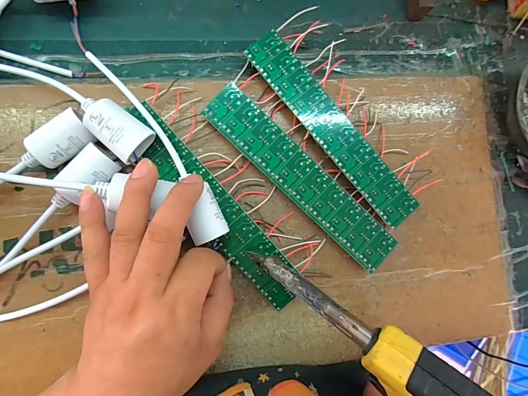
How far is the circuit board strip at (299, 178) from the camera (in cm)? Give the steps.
Edge pixels: (214, 98), (385, 259)
Real size ≈ 20.4 cm
Apparent size = √((385 − 214)² + (259 − 98)²) = 235 px
Focal length ≈ 300 px
Distance from the camera = focal length × real size ÷ apparent size = 300 × 20.4 ÷ 235 = 26.0 cm
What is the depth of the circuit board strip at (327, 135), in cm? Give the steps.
Edge pixels: (257, 40), (405, 218)
Real size ≈ 20.5 cm
Apparent size = √((405 − 257)² + (218 − 40)²) = 231 px
Distance from the camera = focal length × real size ÷ apparent size = 300 × 20.5 ÷ 231 = 26.6 cm
